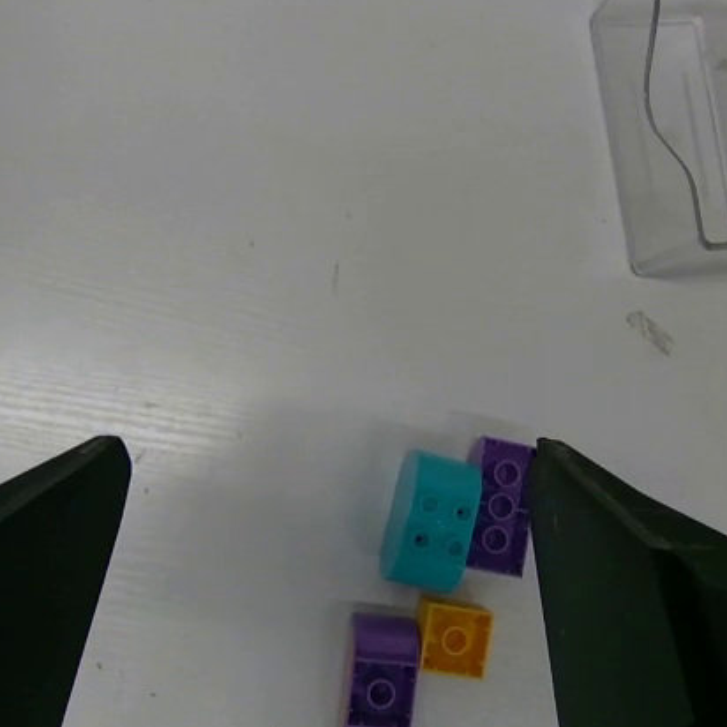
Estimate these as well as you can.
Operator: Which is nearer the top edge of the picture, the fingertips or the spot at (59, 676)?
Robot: the fingertips
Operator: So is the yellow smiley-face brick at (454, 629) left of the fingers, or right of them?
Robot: right
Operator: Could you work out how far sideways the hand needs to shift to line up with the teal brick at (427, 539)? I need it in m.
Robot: 0.045 meters right
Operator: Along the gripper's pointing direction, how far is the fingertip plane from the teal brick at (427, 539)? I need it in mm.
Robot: around 59 millimeters
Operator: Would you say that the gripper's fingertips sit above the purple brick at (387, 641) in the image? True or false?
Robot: true
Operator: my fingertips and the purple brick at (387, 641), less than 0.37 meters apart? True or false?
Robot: true
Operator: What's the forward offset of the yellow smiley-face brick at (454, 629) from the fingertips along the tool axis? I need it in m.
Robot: around 0.034 meters
